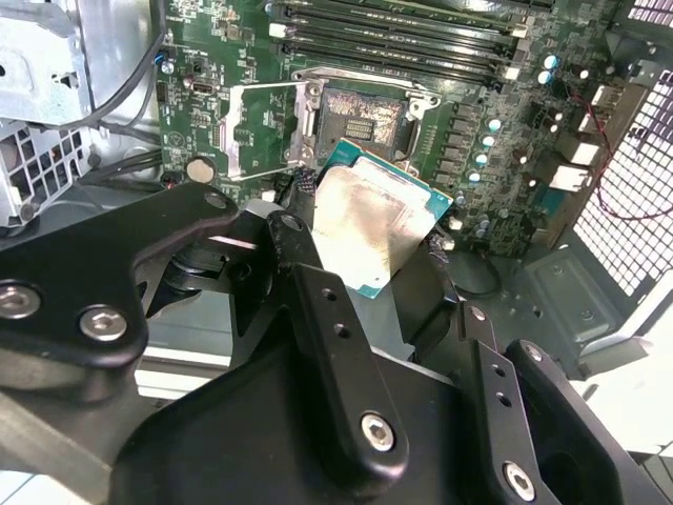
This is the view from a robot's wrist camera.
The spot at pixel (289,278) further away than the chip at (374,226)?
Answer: no
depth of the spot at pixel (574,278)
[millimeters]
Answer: 275 millimeters
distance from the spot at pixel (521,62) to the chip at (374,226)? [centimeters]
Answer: 19.2 centimeters
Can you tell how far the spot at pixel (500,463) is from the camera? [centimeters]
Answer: 6.7 centimeters
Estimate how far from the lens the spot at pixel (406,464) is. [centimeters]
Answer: 6.1 centimeters
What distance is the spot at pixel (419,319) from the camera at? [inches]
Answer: 5.1 inches
